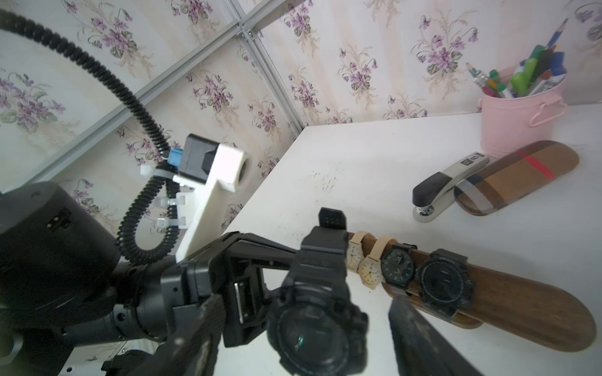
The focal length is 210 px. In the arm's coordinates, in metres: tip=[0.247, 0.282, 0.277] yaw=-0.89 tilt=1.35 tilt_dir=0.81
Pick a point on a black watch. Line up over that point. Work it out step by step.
Black watch: at (309, 328)
Where the gripper would land: (311, 312)
Error right in the image ~ -0.005 m
Error up in the image ~ -0.004 m
Image right, in the arm's axes = (cos(yaw), sin(yaw)) = (cos(-0.89), sin(-0.89)) = (0.629, -0.777)
Image up, in the arm's axes = (-sin(yaw), cos(yaw)) = (0.777, 0.629)
Move = error right * image right + error up * image up = -0.005 * (0.629, -0.777) + (-0.004) * (0.777, 0.629) = (-0.006, 0.001) m
New position = tip + move = (0.247, 0.282) + (-0.006, 0.001) = (0.241, 0.283) m
Length of the move = sqrt((-0.006)**2 + 0.001**2) = 0.006 m
Lined up to begin with (within 0.02 m)? 0.006 < 0.02, so yes
